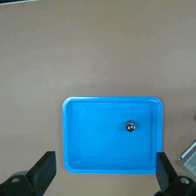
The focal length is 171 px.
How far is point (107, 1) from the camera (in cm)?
57.6
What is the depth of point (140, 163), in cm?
59.9
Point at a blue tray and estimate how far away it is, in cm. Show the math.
Location: (76, 109)
Edge pixels: (62, 135), (161, 135)
Size in pixels = 161 - 62 = 99 px
True size ≈ 33.5 cm
Distance from the camera = focal length · true size / size in pixels = 171 · 33.5 / 99 = 57.9 cm
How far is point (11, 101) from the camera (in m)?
0.59
